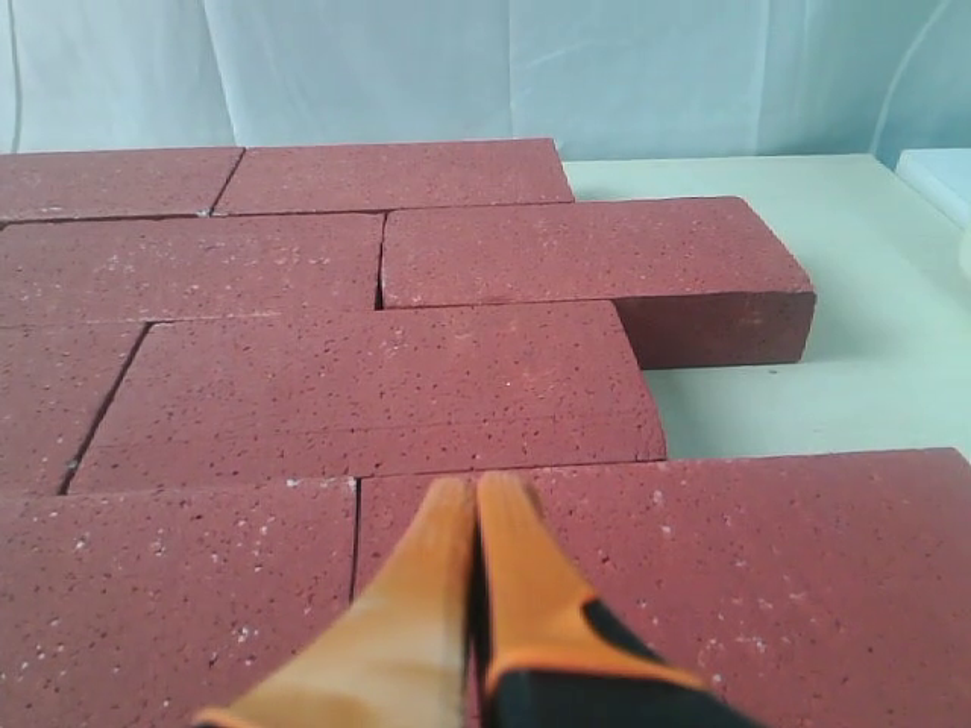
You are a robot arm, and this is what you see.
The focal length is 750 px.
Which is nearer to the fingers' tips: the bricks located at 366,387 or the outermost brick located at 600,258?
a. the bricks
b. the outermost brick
a

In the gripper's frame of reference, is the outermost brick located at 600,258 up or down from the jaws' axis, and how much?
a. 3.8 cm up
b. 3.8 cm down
b

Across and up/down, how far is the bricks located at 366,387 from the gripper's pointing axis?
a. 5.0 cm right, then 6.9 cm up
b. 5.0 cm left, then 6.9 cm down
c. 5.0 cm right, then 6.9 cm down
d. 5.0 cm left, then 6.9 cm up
b

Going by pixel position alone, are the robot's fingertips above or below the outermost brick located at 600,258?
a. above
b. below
b

